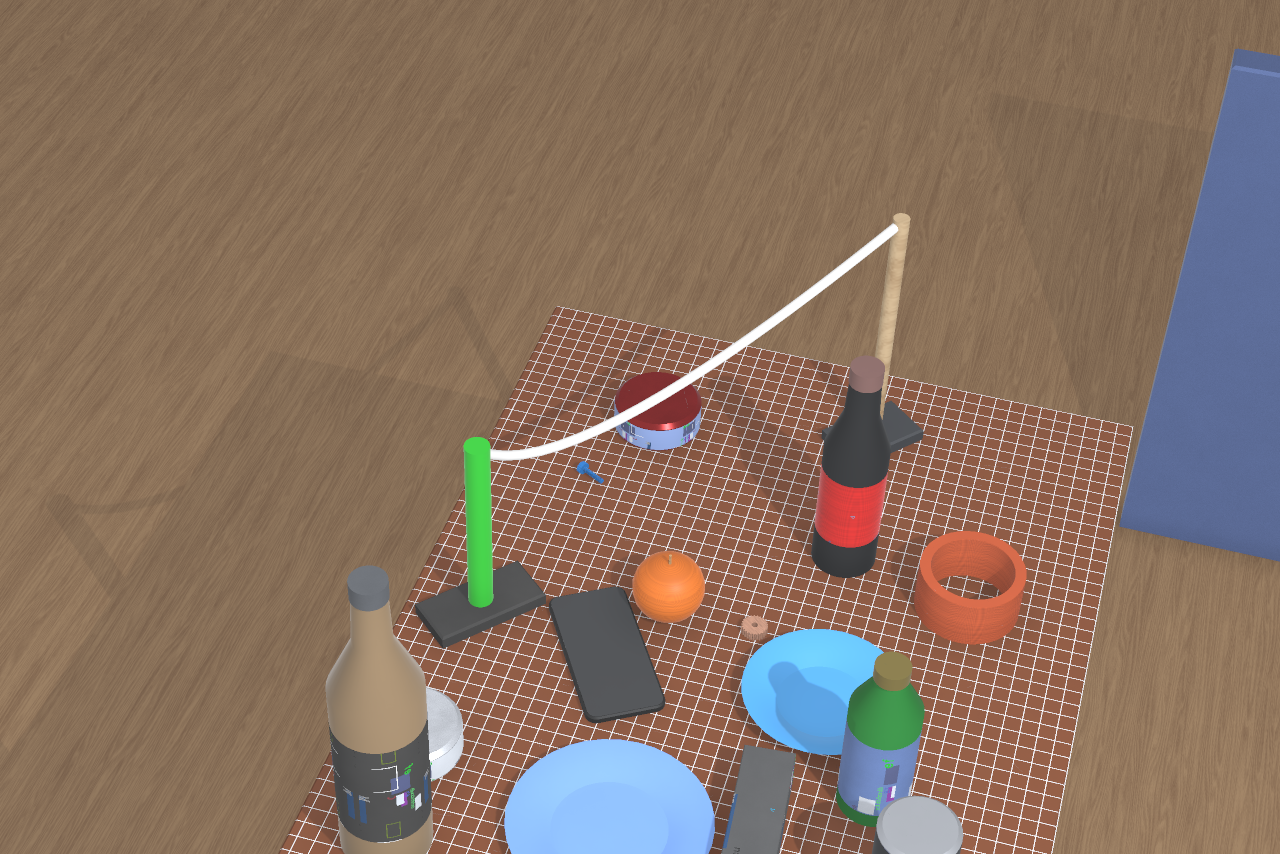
estimated depth of the plate seen at (807, 686) (m):
1.96
the phone seen at (606, 655) depth estimate (m):
1.98
depth of the can seen at (661, 419) (m):
2.17
